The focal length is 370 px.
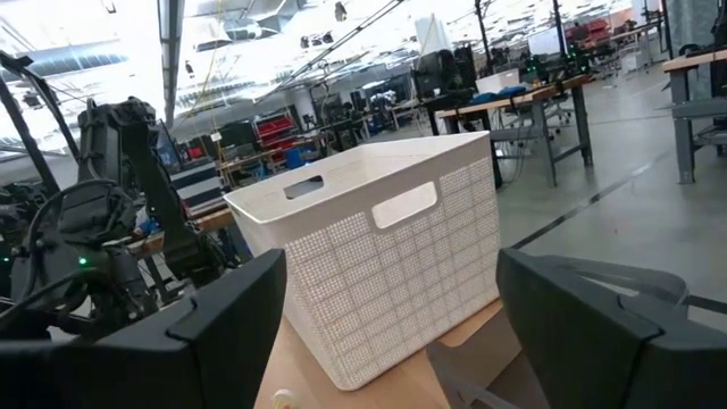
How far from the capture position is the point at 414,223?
1.315 ft

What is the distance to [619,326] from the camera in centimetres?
6.4

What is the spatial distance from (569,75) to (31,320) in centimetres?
386.2

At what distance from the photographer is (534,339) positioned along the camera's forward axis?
0.09 metres

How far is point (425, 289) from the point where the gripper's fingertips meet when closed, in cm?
33.2

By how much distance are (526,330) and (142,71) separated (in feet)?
17.76

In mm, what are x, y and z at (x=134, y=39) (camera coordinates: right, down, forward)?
(-2620, -1888, 4214)

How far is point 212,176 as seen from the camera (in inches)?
91.68

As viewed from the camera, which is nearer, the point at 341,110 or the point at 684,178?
the point at 684,178

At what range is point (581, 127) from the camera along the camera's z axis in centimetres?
348.7

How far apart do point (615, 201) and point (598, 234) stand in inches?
20.56

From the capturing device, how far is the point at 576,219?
2476 millimetres

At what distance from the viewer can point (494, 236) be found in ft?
1.51

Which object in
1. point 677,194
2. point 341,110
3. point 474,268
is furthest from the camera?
point 341,110

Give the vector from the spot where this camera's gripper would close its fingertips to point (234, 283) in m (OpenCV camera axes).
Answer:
(-0.038, -0.001, -0.029)

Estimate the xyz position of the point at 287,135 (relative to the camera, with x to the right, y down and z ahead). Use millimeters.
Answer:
(-1044, -950, 5219)

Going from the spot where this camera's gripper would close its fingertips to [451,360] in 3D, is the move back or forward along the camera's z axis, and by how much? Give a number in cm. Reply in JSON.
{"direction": "forward", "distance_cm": 22.4}

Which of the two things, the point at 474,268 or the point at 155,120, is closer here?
the point at 474,268

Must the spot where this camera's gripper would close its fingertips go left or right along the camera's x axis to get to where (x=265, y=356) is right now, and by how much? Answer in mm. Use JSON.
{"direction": "left", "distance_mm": 34}

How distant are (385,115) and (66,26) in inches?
147.65

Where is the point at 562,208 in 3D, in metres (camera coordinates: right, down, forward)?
(1.476, 0.040, 2.693)

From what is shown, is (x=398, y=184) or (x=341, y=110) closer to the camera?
(x=398, y=184)

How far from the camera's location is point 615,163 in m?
3.26

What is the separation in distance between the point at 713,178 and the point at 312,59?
15.172 ft

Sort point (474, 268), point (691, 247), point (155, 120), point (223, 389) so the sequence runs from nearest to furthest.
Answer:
point (223, 389) < point (474, 268) < point (155, 120) < point (691, 247)

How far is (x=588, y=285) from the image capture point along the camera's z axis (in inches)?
3.13

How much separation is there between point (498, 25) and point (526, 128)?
6.292 ft
